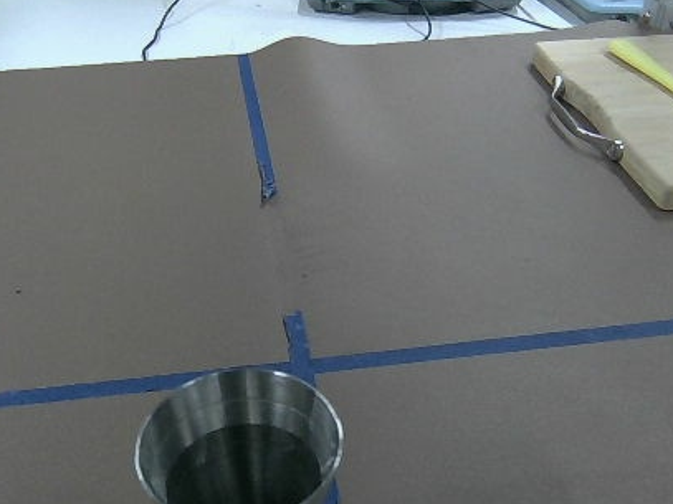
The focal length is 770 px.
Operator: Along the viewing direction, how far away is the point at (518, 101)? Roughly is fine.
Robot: 600 mm
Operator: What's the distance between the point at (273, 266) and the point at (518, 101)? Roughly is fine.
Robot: 273 mm
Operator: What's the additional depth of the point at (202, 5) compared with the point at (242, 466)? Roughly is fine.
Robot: 921 mm
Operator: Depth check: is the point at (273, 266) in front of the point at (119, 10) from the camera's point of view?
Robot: yes
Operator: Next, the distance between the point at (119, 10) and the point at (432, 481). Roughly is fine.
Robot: 966 mm
